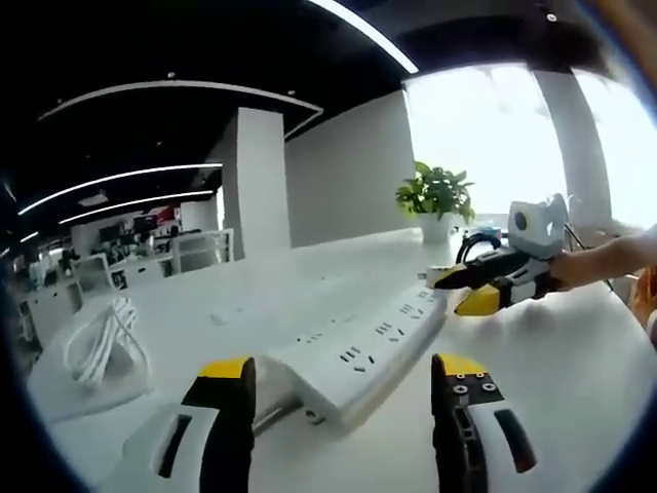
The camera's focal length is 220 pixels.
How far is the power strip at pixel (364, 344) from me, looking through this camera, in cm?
15.4
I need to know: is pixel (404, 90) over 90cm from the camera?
Yep.
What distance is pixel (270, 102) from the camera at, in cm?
238.0
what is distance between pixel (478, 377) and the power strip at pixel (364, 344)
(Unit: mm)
94
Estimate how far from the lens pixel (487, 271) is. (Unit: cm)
21.4
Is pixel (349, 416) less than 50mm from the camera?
Nope.
